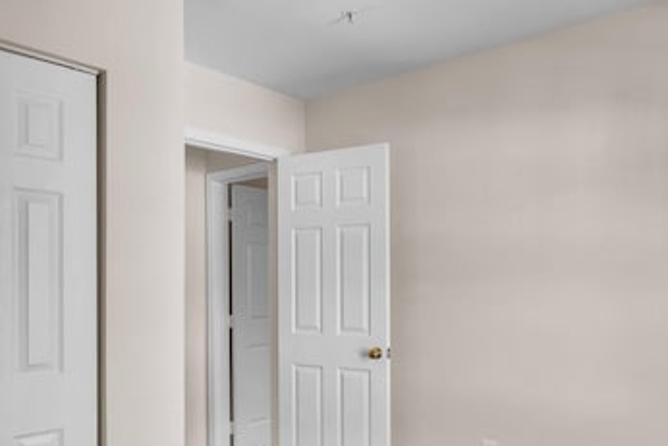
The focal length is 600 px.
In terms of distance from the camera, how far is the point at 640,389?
2254mm

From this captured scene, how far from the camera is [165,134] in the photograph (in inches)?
95.2

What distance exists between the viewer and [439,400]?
299 centimetres

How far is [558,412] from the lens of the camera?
8.21 feet

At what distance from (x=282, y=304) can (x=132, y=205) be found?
1.39 metres

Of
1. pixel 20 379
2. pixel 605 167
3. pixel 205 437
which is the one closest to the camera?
pixel 20 379

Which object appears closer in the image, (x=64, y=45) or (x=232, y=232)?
(x=64, y=45)

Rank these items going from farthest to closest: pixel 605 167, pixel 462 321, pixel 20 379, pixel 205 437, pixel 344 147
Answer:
pixel 205 437 → pixel 344 147 → pixel 462 321 → pixel 605 167 → pixel 20 379

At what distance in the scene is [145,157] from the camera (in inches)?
92.7

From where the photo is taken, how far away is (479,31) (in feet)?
9.03

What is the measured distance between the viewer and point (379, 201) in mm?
3154

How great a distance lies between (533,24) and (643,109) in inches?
24.4

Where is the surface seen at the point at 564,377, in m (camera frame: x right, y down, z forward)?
(1.02, 0.68, 2.50)

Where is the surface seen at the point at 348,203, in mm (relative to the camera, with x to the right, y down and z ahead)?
(94, -94, 3284)

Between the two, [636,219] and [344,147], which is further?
[344,147]

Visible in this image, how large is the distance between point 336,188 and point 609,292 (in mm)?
1555

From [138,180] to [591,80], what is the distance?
188 centimetres

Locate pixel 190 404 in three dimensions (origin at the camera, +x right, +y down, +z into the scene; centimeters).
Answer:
(-99, 129, 434)

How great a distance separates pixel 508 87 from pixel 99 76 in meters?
1.71

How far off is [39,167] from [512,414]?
2.12 metres

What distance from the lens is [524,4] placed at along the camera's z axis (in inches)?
97.2

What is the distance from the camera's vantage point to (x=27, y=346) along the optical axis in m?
2.04

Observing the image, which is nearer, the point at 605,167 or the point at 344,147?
the point at 605,167
